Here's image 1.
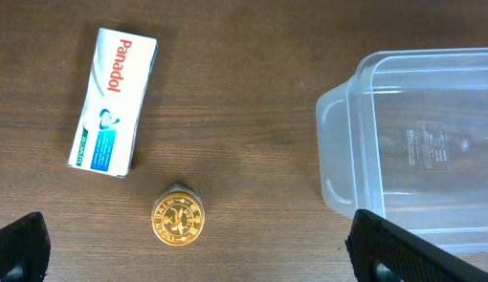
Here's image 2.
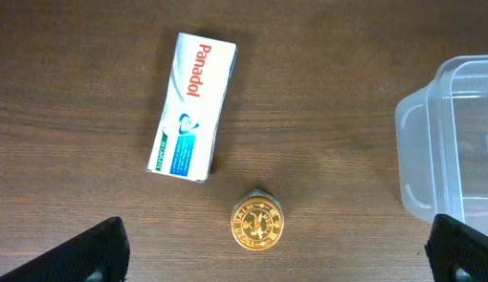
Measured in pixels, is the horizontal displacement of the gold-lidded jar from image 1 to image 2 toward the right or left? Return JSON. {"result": "right"}
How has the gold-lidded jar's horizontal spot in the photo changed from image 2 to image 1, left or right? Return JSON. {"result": "left"}
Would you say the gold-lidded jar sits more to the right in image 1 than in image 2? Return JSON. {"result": "no"}
